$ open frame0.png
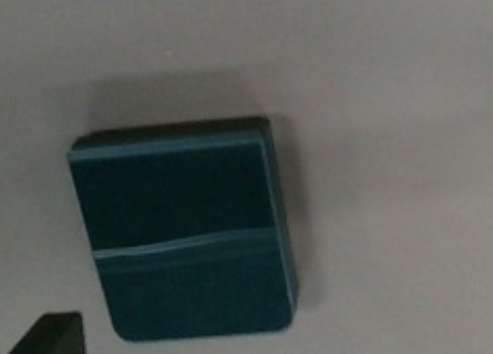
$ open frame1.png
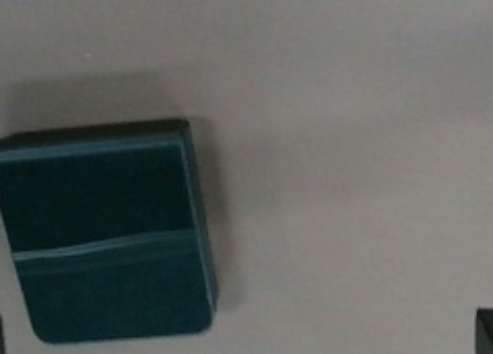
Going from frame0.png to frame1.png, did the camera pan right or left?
right
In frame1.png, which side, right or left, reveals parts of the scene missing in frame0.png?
right
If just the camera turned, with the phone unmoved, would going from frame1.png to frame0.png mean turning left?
yes
